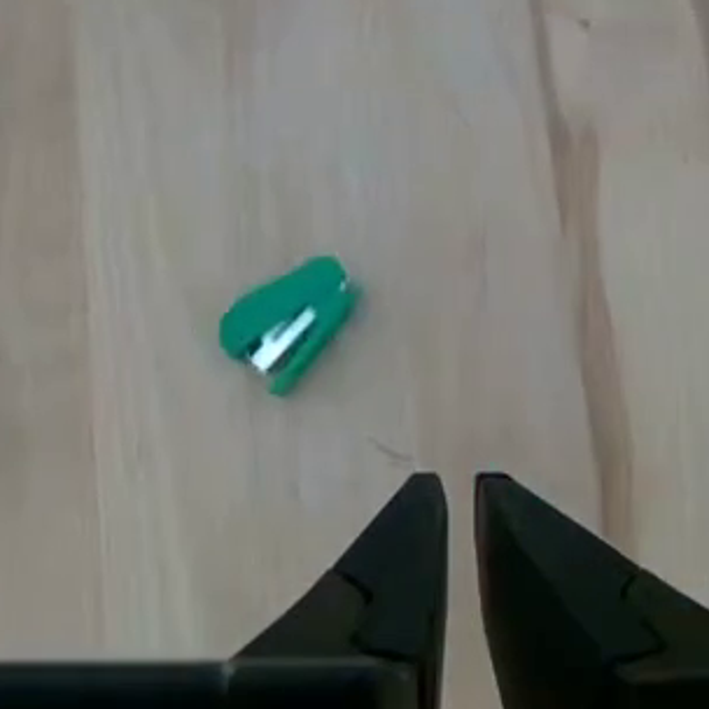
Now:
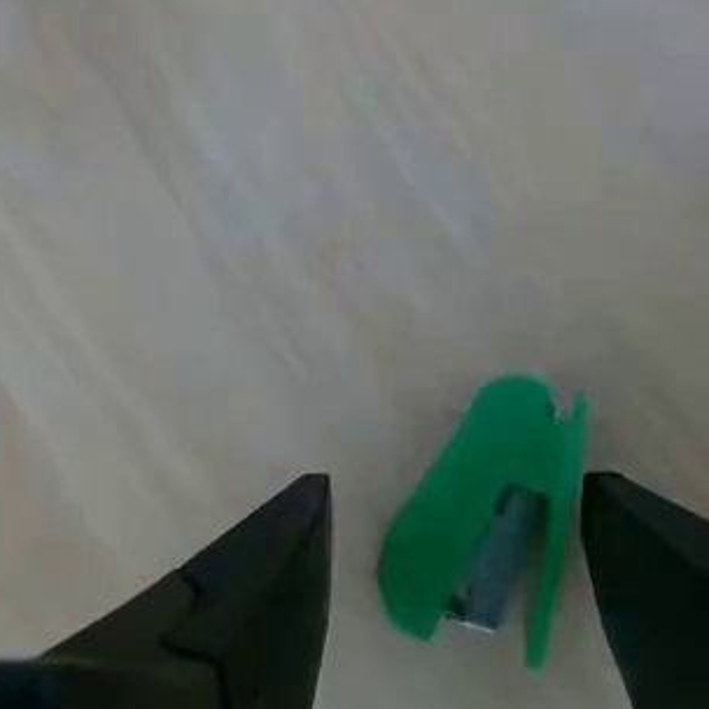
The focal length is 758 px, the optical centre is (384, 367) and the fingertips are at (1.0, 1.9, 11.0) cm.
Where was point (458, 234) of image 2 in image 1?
[348, 191]
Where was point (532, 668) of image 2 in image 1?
[273, 396]
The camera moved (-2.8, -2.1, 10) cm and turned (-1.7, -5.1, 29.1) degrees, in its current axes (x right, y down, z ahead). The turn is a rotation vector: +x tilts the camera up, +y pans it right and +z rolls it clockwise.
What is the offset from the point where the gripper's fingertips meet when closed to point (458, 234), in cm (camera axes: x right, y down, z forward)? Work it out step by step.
Match in image 1: (348, 191)
Lens distortion: small
Without the rotation = (348, 191) rotated by (1.7, 5.1, -29.1) degrees = (326, 192)
Disparity in x = 326 - 458 = -132 px
Pixels from centre = 326 - 384 = -58 px
Depth = (focal length · move right - pixels from centre · move ahead) / disparity = (758 · (-2.8) - (-58) · 10) / (-132) = (-2122.4 - (-580)) / (-132) = -1542.4 / (-132) = 11.7 cm
Right of the camera = (x - centre x) · depth / focal length = (458 - 384) · 11.7 / 758 = 1.1 cm
Down from the camera = (y - centre y) · depth / focal length = (234 - 367) · 11.7 / 758 = -2.1 cm
From the fingertips = (right, down, depth) - fingertips = (1.1, -2.1, 11.7) - (1.0, 1.9, 11.0) = (0.1, -4.0, 0.7) cm
Would the fingertips close on that exact spot? no
